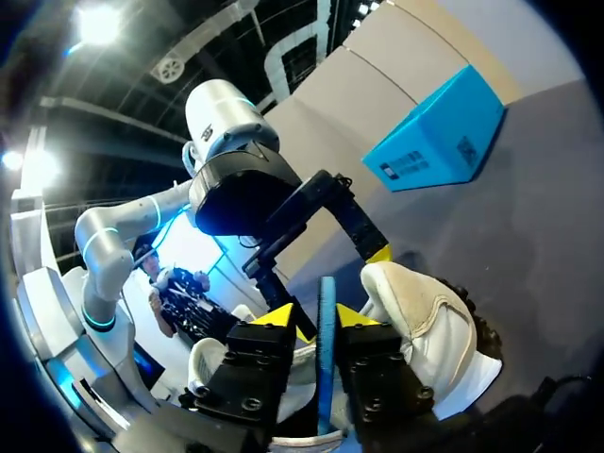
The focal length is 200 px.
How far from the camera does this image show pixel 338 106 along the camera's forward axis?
5.451 ft

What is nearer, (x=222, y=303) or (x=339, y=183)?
(x=339, y=183)

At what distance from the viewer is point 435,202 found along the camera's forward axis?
1.056 feet

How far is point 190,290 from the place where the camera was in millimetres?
1164

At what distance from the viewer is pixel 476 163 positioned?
25.0 centimetres

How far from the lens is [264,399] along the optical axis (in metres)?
0.046

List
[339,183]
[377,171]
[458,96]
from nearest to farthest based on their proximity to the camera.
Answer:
[339,183] → [458,96] → [377,171]

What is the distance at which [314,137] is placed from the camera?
5.780 ft

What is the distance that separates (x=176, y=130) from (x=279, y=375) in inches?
227.74

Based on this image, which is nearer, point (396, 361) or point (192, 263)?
point (396, 361)

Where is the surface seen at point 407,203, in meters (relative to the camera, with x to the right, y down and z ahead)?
(0.221, -0.069, 0.437)

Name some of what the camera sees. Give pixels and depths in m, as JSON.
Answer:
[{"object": "insole", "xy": [326, 373], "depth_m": 0.081}]

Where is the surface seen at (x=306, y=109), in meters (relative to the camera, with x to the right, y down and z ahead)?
(-0.090, -1.244, 1.731)

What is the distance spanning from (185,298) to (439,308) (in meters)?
1.480

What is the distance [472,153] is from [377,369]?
0.369 meters

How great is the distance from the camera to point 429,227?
28.7cm

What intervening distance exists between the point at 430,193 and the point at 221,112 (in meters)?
0.400

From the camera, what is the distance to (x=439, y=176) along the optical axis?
0.328 m
